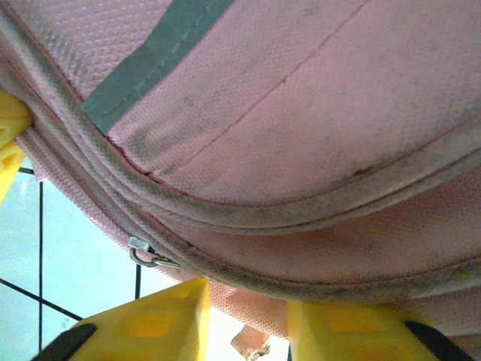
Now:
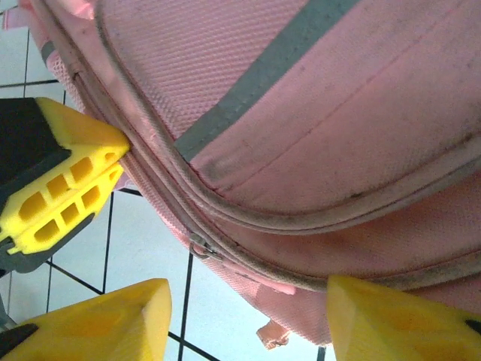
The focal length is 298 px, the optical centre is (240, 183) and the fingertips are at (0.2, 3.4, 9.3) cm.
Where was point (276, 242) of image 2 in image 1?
[241, 243]
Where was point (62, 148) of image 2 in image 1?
out of view
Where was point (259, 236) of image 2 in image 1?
[216, 236]
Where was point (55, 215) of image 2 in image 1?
out of view
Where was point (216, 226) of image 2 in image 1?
[159, 221]
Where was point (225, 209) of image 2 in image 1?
[163, 202]
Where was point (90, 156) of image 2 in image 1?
out of view
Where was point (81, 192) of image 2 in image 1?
out of view
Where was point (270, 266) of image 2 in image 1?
[235, 272]
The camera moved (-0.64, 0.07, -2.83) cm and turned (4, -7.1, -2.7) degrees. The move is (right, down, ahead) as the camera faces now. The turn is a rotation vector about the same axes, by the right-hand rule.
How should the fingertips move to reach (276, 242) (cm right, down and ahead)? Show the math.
Match in image 1: (241, 243)
Lens distortion: small
With the camera's turn undone = (241, 243) rotated by (-4, 7.1, 2.7) degrees = (275, 266)
Shift in y = 266 - 242 = 24 px
Pixels from centre = 266 - 183 = 83 px
Depth = (focal length * move down - pixels from centre * move ahead) / shift = (298 * 0.07 - 83 * (-2.83)) / 24 = (20.86 - (-234.89)) / 24 = 255.75 / 24 = 10.7 cm
Right of the camera = (x - centre x) * depth / focal length = (276 - 240) * 10.7 / 298 = 1.3 cm
Down from the camera = (y - centre y) * depth / focal length = (242 - 183) * 10.7 / 298 = 2.1 cm
From the fingertips = (right, down, depth) - fingertips = (1.3, 2.1, 10.7) - (0.2, 3.4, 9.3) = (1.1, -1.3, 1.4) cm
Is that point where the fingertips would close? no
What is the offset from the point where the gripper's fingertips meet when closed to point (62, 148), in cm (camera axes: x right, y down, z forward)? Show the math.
Match in image 1: out of view, so can't triangulate
Estimated depth ≈ 11.1 cm
Right of the camera = (x - centre x) * depth / focal length = (62 - 240) * 11.1 / 298 = -6.6 cm
Down from the camera = (y - centre y) * depth / focal length = (148 - 183) * 11.1 / 298 = -1.3 cm
From the fingertips = (right, down, depth) - fingertips = (-6.6, -1.3, 11.1) - (0.2, 3.4, 9.3) = (-6.8, -4.7, 1.8) cm
Is that point where the fingertips would close? no
